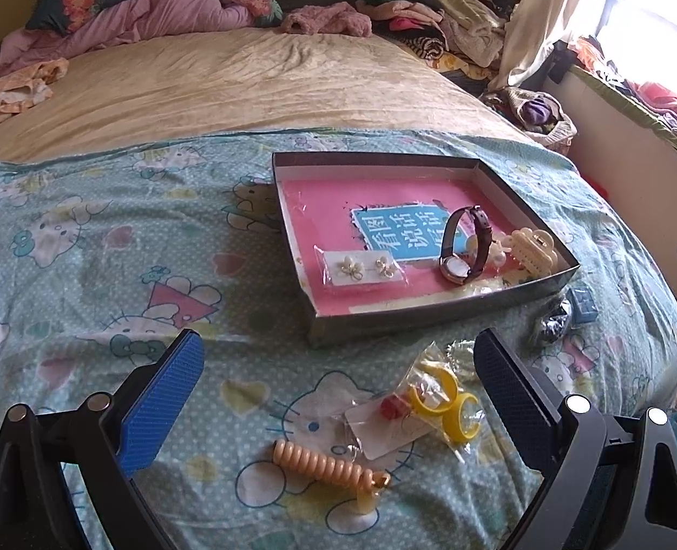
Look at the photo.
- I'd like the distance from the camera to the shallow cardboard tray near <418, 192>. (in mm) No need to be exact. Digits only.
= 408
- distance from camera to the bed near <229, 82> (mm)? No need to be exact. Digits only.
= 605
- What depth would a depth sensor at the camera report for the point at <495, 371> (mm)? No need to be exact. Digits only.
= 94
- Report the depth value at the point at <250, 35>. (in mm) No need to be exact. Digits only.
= 1006
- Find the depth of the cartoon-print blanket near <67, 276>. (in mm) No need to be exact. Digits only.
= 235
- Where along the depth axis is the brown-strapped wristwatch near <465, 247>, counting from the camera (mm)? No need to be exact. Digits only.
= 343
